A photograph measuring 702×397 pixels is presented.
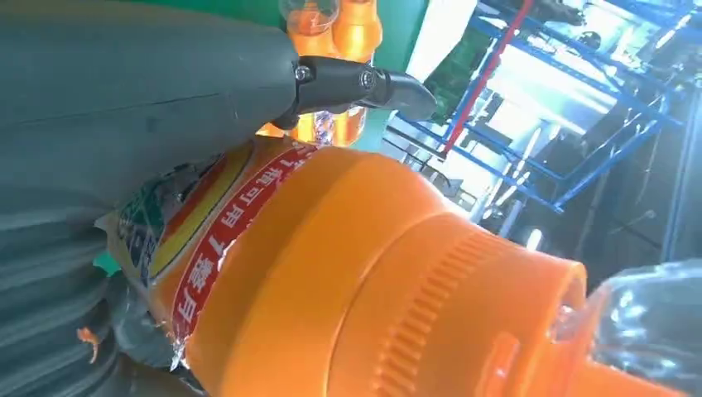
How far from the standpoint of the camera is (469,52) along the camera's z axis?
95.58 inches

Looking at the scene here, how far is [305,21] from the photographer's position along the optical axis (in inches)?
14.51

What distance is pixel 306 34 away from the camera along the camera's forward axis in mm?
376

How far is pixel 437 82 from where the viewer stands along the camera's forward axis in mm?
2589

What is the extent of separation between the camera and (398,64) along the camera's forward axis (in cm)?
86.9

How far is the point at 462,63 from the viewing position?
8.161 feet
